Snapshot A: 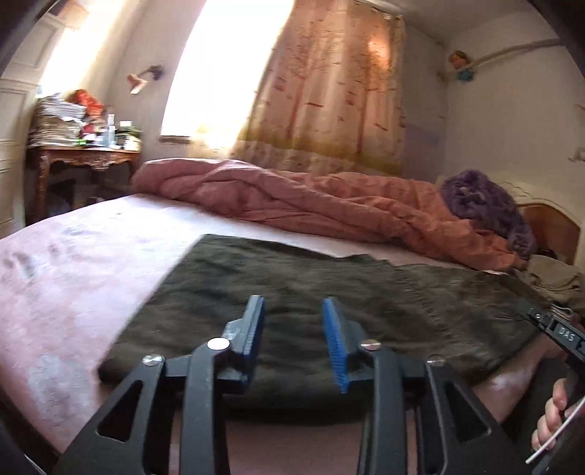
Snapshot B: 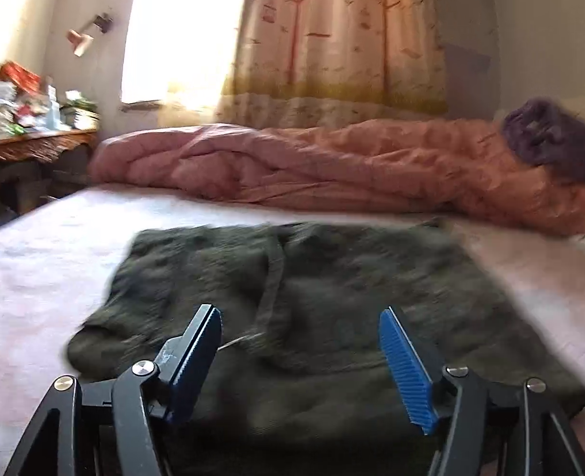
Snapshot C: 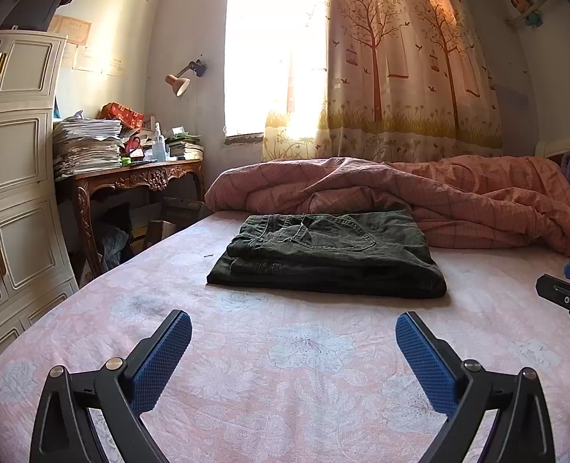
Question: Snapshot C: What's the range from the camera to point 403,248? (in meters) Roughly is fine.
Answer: 0.4 m.

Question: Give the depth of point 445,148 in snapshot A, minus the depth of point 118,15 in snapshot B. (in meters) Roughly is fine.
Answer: 0.5 m.

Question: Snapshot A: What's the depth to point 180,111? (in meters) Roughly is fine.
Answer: 1.2 m.

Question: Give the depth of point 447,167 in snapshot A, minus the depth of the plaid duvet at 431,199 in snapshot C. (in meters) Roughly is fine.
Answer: 1.1 m.

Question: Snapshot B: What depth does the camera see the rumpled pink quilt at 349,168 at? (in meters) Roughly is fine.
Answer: 0.6 m.

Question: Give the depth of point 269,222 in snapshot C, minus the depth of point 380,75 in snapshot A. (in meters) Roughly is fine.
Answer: -0.8 m.

